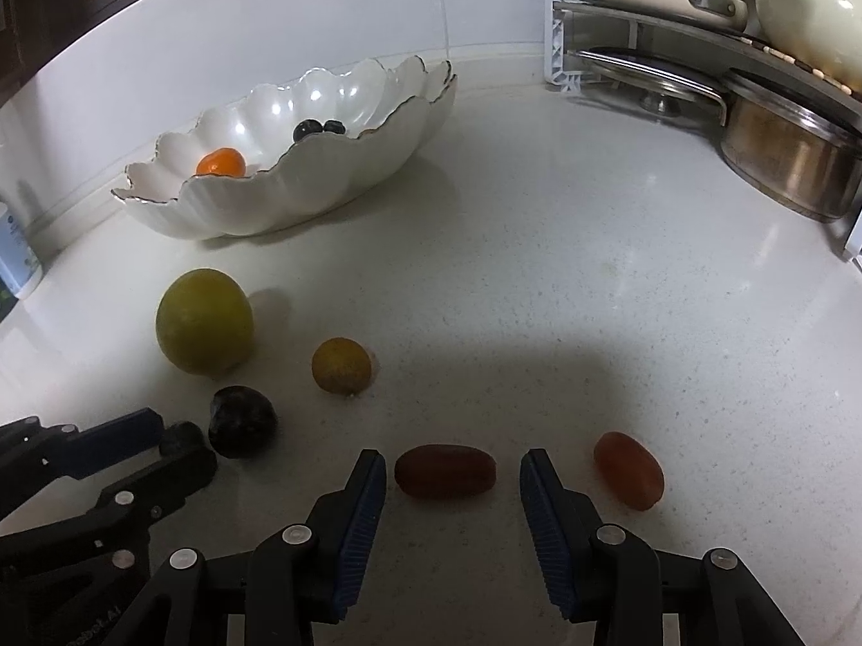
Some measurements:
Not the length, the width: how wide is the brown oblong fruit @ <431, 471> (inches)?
0.7 in.
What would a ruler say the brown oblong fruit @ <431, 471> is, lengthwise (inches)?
1.2 in.
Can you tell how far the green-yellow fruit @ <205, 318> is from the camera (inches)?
5.4 in.
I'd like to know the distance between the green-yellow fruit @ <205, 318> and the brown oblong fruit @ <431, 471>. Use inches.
4.2 in.
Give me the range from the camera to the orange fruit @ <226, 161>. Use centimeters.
25.9 cm.
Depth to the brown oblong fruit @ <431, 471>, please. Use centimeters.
11.7 cm.
